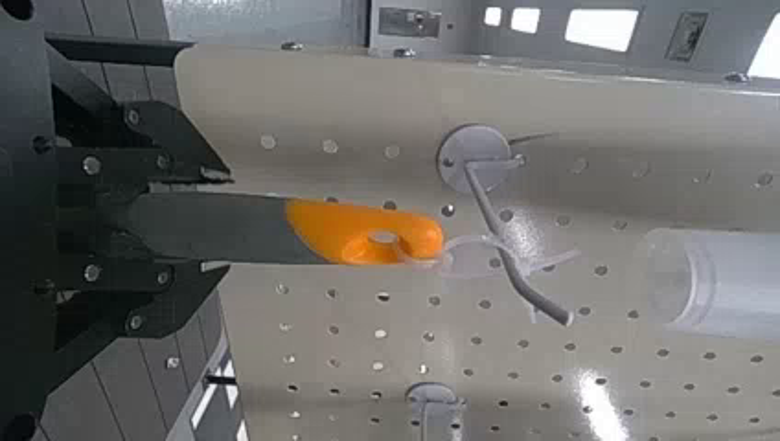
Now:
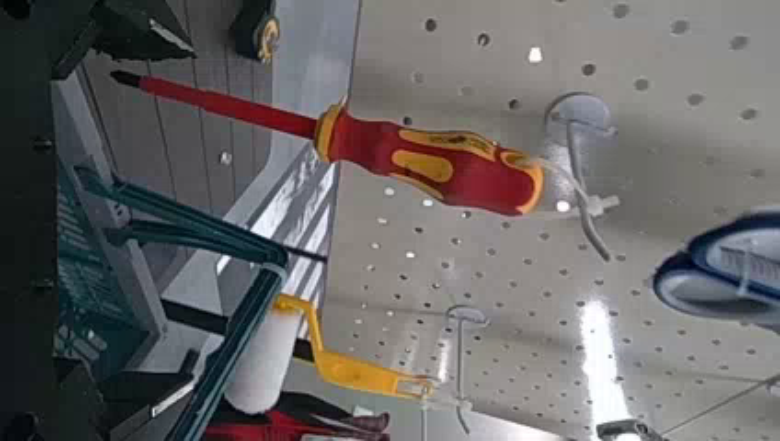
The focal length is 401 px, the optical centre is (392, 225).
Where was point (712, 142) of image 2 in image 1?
[542, 396]
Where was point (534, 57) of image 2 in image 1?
[378, 367]
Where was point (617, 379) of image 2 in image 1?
out of view
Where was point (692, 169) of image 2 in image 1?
[538, 413]
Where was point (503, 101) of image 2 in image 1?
[367, 394]
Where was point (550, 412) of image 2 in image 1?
out of view
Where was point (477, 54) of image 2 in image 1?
[333, 370]
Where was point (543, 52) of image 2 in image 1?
[384, 364]
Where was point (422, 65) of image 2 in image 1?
[293, 381]
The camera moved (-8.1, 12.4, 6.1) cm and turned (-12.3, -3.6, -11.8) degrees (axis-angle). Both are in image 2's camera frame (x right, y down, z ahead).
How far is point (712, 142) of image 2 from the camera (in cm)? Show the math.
In image 1: (542, 396)
Lens distortion: small
With the camera's turn undone = (542, 396) rotated by (12.3, 3.6, 11.8) degrees = (531, 332)
Disparity in y = 332 − 142 = 190 px
Pixels from centre = 332 − 225 = 107 px
Depth = (focal length × move down − pixels from centre × move ahead) / disparity = (401 × 12.4 − 107 × 6.1) / 190 = (4972.4 − 652.7) / 190 = 4319.7 / 190 = 22.7 cm
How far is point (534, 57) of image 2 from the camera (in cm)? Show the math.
In image 1: (378, 367)
Lens distortion: small
With the camera's turn undone = (378, 367) rotated by (12.3, 3.6, 11.8) degrees = (384, 273)
Disparity in y = 273 − 57 = 216 px
Pixels from centre = 273 − 225 = 48 px
Depth = (focal length × move down − pixels from centre × move ahead) / disparity = (401 × 12.4 − 48 × 6.1) / 216 = (4972.4 − 292.8) / 216 = 4679.6 / 216 = 21.7 cm
